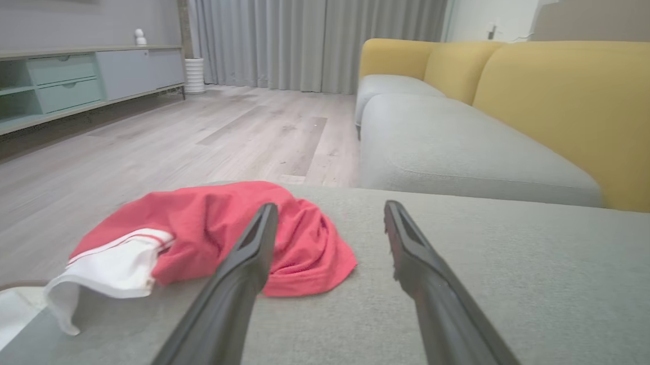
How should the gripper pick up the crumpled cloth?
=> Pinch a raised fold and lift gently.
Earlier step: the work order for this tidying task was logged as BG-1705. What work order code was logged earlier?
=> BG-1705
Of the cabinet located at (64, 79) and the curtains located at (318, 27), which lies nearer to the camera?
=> cabinet
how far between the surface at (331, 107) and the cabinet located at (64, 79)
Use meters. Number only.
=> 2.08
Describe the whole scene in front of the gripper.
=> A crumpled red and white piece of fabric lies on a grey upholstered surface in front of two dark gripper fingers. Behind it is a sofa with grey seats and yellow backrests, standing on a pale wood floor. A low cabinet runs along the left wall, and grey curtains hang at the back of the room.
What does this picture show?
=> It shows a living room seen from behind a two-fingered gripper, with a soft item lying on the seating close by.
